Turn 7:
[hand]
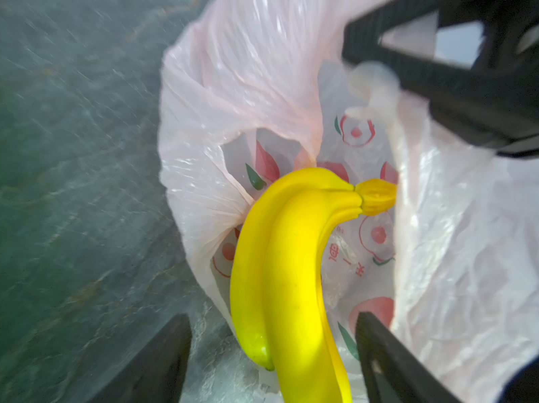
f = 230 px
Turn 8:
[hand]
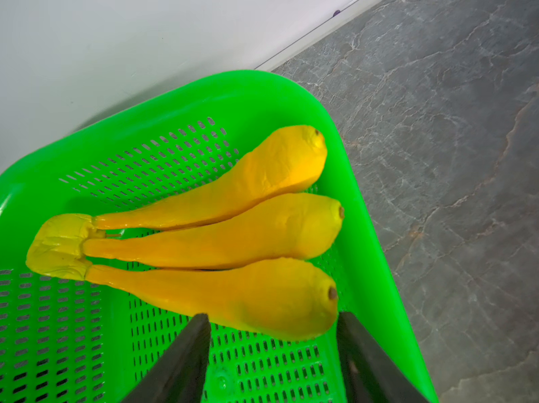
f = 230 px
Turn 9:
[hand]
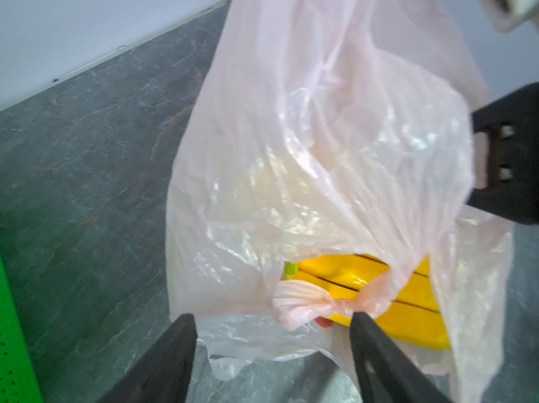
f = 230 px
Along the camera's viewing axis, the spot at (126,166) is 0.29 m out.
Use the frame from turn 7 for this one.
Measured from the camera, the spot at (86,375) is 0.16 m away.
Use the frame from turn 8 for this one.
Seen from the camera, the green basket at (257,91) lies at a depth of 0.13 m.
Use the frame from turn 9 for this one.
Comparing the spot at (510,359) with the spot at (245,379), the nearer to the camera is the spot at (245,379).
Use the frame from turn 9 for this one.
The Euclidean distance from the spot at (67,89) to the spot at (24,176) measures 0.14 m.
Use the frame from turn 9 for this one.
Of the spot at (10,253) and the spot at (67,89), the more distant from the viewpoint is the spot at (67,89).
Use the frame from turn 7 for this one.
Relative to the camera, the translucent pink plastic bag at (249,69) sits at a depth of 0.12 m.
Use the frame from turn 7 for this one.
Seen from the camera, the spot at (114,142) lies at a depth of 0.22 m.
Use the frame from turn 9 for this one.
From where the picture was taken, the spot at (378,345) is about 0.07 m away.
